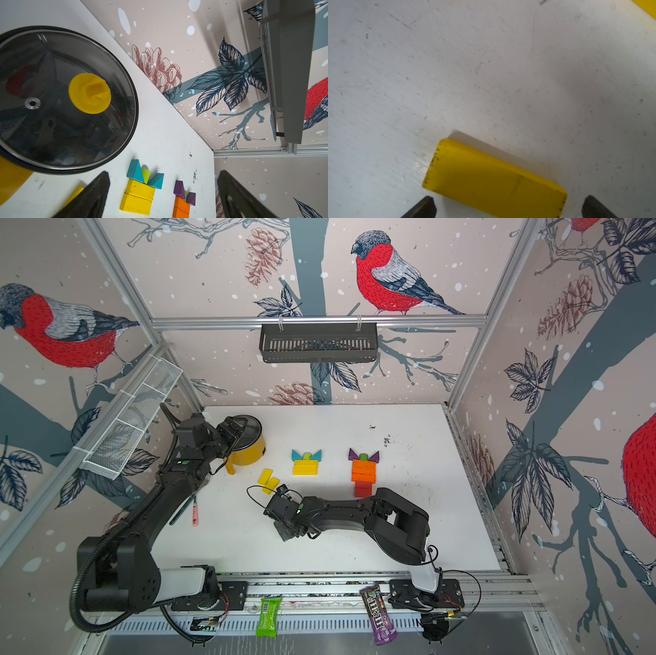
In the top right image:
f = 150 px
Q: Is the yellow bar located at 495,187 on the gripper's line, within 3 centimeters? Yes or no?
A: Yes.
